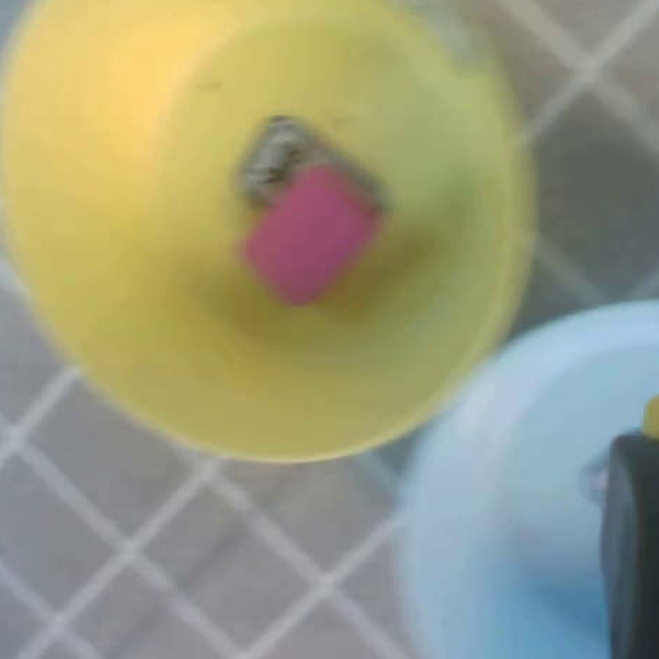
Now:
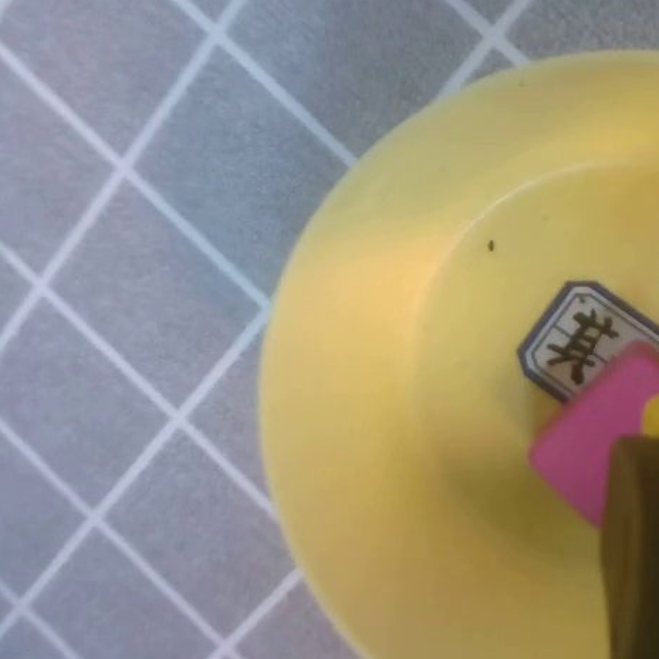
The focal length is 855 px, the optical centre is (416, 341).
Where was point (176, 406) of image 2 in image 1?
out of view
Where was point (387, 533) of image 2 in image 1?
[115, 303]
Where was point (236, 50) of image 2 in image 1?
out of view
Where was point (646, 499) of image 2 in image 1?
on the gripper
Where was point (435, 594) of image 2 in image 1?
[153, 351]
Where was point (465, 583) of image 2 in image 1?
[183, 349]
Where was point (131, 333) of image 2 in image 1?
out of view
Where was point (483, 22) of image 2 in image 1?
out of view
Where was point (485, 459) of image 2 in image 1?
[212, 264]
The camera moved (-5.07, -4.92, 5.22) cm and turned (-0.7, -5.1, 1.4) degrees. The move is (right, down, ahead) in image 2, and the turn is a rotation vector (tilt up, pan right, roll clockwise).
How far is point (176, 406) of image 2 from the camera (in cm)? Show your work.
Same point in image 1: out of view, so can't triangulate
Depth ≈ 21.2 cm
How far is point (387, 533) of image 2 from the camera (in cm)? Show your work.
Same point in image 1: (115, 303)
Lens distortion: small
With the camera's turn undone = (115, 303) rotated by (0.7, 5.1, -1.4) degrees = (197, 300)
Parallax in y = 300 - 533 = -233 px
Pixels from centre = 300 - 341 = -41 px
Depth = (focal length · move down - pixels from centre · move ahead) / parallax = (855 · (-4.92) - (-41) · 5.22) / (-233) = (-4206.6 - (-214.02)) / (-233) = -3992.58 / (-233) = 17.1 cm
